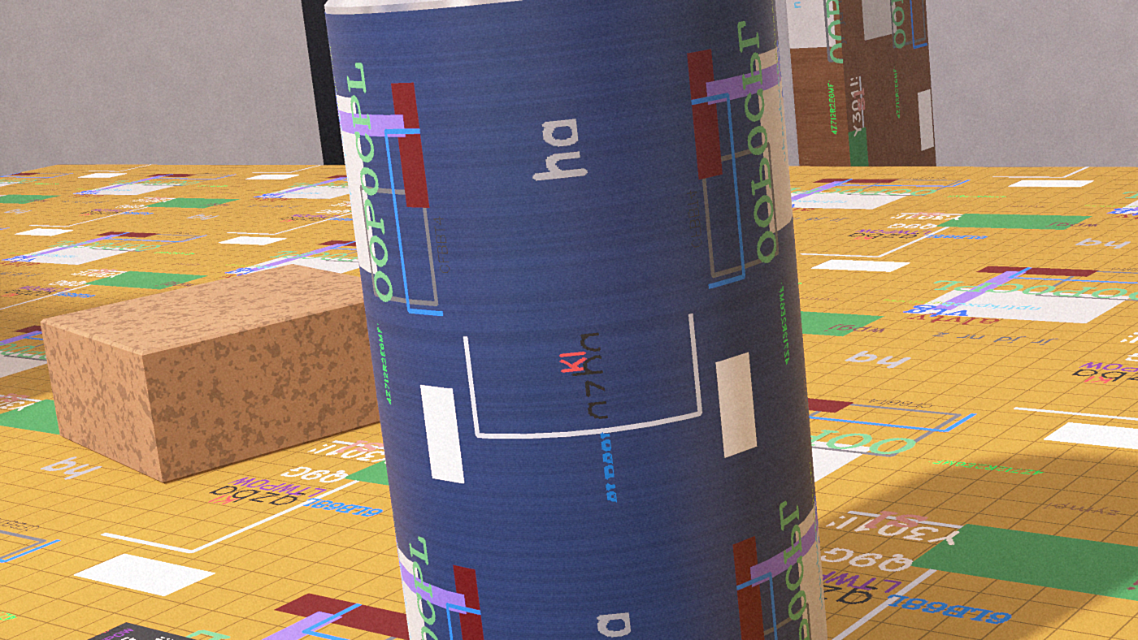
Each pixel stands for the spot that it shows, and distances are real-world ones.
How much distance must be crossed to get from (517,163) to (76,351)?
27.1cm

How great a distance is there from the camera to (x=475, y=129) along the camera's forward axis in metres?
0.245

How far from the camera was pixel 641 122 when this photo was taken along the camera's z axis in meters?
0.245

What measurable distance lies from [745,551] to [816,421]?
18.7 centimetres

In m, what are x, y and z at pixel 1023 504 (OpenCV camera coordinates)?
(0.093, 0.038, 0.374)

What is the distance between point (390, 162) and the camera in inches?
10.02

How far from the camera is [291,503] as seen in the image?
0.428m

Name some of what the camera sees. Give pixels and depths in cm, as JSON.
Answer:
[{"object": "box", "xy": [215, 370], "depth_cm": 45.9}]

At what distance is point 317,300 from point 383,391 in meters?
0.218

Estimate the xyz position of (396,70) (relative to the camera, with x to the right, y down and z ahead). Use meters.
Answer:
(-0.023, -0.034, 0.249)

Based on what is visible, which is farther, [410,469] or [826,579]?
[826,579]

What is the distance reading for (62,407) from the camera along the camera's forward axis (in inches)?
19.83

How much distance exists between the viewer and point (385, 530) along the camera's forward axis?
0.402 m

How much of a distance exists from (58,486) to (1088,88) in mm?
2762

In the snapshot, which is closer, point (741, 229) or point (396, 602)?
point (741, 229)

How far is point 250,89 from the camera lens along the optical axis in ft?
12.014

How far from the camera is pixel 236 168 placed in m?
1.079

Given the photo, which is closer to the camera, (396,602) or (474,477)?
(474,477)
